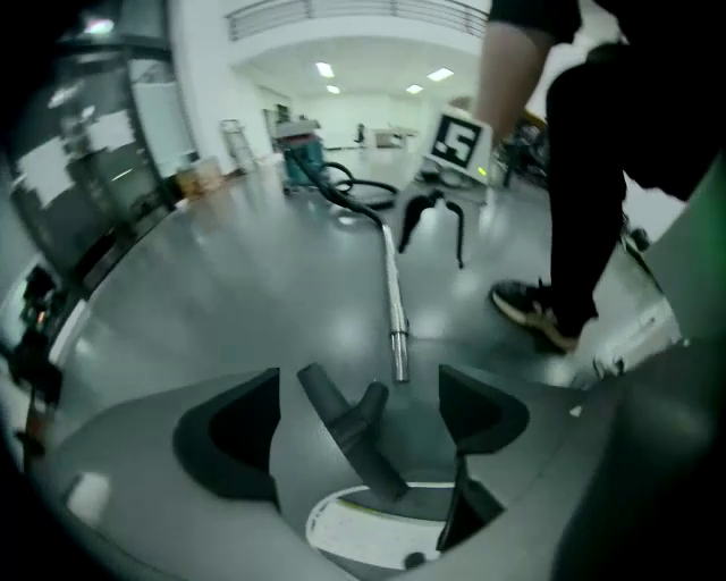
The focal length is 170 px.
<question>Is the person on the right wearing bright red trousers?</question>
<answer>No, the trousers are black.</answer>
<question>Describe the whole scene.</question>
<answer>A wide fisheye view shows a bright indoor hall with a shiny grey floor, white walls and an upper railing. A vacuum-like machine with a hose and a metal tube sits on the floor, and a person in dark clothes is on the right, near a device with a square black-and-white marker. Glass panels run along the left, and gripper jaws fill the bottom of the view.</answer>
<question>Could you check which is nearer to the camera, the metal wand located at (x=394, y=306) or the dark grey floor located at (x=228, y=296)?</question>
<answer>the metal wand</answer>
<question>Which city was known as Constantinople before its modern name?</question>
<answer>Istanbul</answer>
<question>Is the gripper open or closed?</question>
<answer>It is open.</answer>
